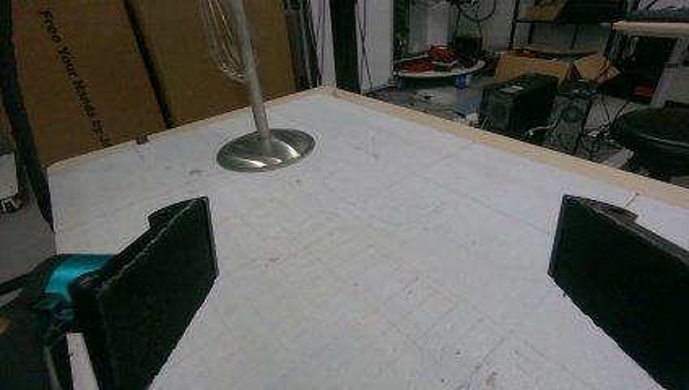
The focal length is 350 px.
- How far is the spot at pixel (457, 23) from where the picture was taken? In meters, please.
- That's 3.236 m.
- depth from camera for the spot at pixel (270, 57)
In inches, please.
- I'd estimate 65.7 in.
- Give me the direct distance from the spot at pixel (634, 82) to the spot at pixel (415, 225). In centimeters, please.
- I get 270.7 cm.
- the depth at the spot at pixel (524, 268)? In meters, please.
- Roughly 0.295 m.
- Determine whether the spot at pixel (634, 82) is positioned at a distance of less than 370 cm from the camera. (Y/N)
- Y
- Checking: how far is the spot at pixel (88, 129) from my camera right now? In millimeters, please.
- Estimated at 1520 mm.
